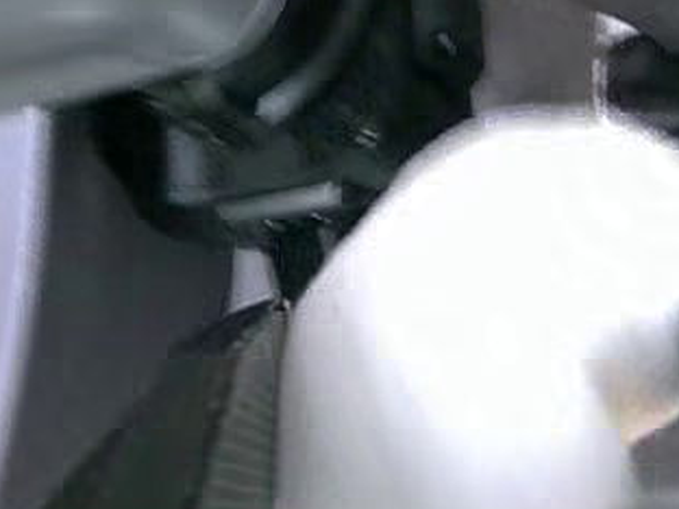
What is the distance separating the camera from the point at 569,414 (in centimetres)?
9.1

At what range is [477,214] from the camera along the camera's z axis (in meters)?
0.098

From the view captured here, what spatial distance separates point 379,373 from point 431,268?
0.042ft

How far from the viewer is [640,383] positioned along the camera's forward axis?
9.6 centimetres

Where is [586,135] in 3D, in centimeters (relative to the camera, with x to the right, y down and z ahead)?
(3.1, -1.5, 10.6)

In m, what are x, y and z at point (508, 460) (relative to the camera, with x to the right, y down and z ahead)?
(0.018, 0.021, 0.089)

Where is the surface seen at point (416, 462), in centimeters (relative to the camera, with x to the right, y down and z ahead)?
(0.8, 2.2, 9.1)

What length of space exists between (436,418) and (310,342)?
18mm

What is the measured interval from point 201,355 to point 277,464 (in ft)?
0.065

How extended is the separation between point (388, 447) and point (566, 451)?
1.9 cm

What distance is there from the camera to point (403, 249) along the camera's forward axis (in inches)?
3.83

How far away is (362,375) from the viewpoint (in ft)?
0.311

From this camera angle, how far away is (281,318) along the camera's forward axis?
0.103 meters

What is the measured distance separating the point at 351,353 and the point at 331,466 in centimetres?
1.3

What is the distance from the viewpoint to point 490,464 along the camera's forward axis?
0.291 feet

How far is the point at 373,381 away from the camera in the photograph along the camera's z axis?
94mm

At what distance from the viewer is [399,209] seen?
0.102m

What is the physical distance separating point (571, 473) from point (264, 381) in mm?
34
